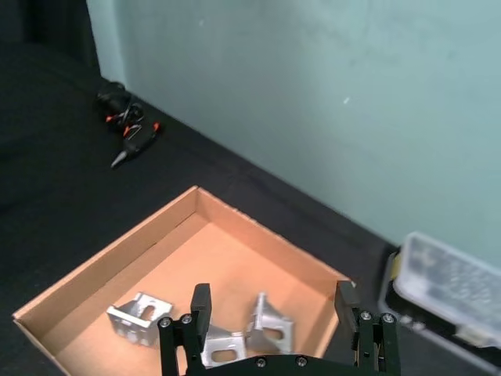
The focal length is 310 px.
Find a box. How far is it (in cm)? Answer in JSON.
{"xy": [197, 240], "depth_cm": 34.9}
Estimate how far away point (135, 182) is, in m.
0.402
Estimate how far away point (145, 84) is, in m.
0.983
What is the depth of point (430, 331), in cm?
30.6
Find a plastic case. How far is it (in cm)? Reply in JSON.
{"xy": [442, 280], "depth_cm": 31.0}
